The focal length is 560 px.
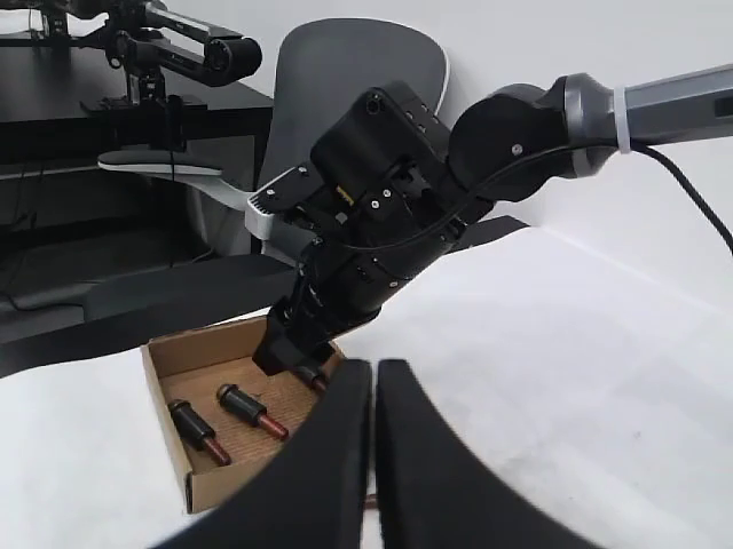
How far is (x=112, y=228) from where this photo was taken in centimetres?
212.8

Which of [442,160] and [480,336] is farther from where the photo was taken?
[480,336]

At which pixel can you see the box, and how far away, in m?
(172, 359), 0.508 m

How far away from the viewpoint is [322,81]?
3.741 ft

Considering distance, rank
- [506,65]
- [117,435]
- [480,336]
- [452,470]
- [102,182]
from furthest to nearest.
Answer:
[102,182] > [506,65] > [480,336] > [117,435] > [452,470]

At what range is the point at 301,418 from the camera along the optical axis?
0.482 metres

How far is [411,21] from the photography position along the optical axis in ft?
3.396

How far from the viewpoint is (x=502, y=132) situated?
319mm

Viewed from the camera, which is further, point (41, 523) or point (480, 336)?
point (480, 336)

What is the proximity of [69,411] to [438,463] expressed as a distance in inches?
18.42

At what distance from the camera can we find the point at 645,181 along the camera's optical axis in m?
0.773

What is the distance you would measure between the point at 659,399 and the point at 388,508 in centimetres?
56.3

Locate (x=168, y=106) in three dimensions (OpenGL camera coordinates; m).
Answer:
(-0.441, 0.318, -1.263)

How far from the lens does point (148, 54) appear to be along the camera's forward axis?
1205 mm

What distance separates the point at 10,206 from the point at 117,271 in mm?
584

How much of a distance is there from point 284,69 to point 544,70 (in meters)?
0.596

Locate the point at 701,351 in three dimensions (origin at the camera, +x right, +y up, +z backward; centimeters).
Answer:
(37.6, -11.5, -64.4)

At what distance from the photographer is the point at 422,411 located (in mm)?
92
